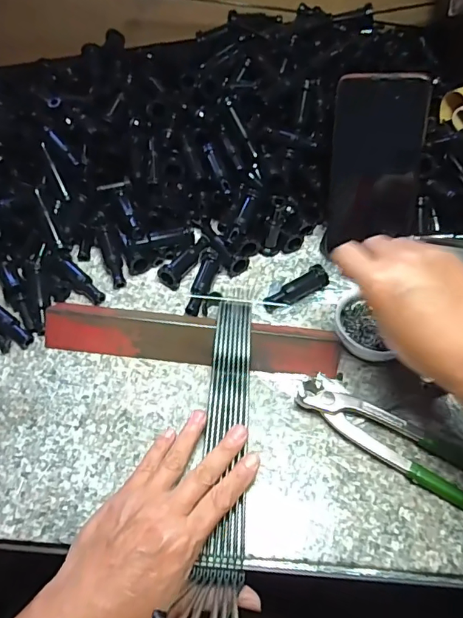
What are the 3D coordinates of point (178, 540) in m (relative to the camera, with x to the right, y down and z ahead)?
(-0.034, 0.152, 0.310)

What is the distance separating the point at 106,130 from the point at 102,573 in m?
0.411

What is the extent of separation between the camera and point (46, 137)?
502 millimetres

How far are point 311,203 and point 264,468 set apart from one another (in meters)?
0.291

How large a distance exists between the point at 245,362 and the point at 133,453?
117 mm

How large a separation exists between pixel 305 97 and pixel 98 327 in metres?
0.325

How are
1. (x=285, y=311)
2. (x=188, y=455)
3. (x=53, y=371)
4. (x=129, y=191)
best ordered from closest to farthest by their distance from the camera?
(x=188, y=455) < (x=53, y=371) < (x=285, y=311) < (x=129, y=191)

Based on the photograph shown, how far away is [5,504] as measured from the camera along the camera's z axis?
0.355 m

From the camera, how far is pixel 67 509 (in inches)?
13.93

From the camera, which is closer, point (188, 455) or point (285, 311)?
point (188, 455)

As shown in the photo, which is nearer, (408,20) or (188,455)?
(188,455)

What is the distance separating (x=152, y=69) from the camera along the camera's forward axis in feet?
1.932

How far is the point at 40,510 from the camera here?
1.159ft

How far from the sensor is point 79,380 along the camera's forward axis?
415 millimetres

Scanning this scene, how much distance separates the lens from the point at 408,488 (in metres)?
0.370

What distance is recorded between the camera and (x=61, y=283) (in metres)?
0.461

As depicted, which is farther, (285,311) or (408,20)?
(408,20)

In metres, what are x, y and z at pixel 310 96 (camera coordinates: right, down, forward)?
(0.085, -0.227, 0.507)

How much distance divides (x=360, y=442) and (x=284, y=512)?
8.4 cm

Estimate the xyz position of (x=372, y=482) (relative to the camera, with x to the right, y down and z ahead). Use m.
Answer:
(0.110, 0.135, 0.371)

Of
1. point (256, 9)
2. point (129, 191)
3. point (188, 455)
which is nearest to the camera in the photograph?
point (188, 455)

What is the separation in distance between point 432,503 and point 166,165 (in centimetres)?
38.7

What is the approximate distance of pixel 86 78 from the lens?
0.581m
